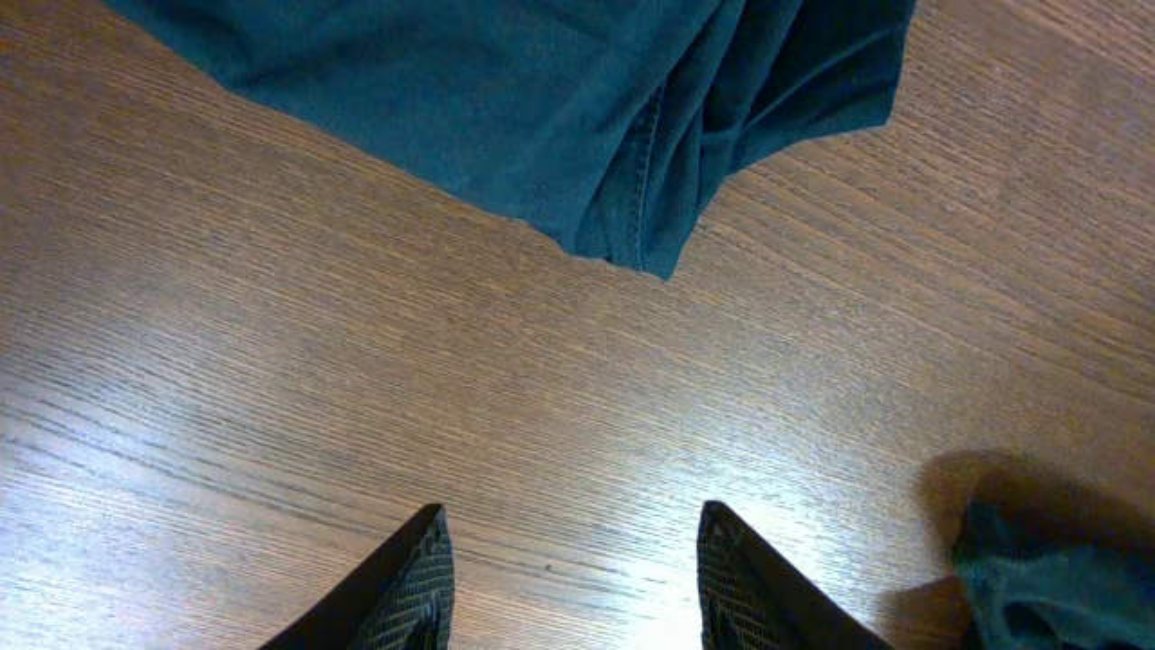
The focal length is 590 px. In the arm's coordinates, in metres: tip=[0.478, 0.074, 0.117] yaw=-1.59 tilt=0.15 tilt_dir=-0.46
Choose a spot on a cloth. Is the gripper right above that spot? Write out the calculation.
Cloth: at (580, 111)
Where the gripper would land: (555, 312)
Error right in the picture ≈ 0.006 m
Error up in the picture ≈ 0.068 m
Picture right, in the arm's axes = (cos(yaw), sin(yaw)) = (cos(-1.59), sin(-1.59)) = (-0.019, -1.000)
Picture up, in the arm's axes = (-sin(yaw), cos(yaw)) = (1.000, -0.019)
Move = error right · picture right + error up · picture up = 0.006 · (-0.019, -1.000) + 0.068 · (1.000, -0.019) = (0.068, -0.007) m
Goal = tip + move = (0.478, 0.074) + (0.068, -0.007) = (0.546, 0.067) m
Distance to move = √(0.068² + (-0.007)²) = 0.068 m
Lined up (within 0.02 m)? 0.068 ≥ 0.02, so no
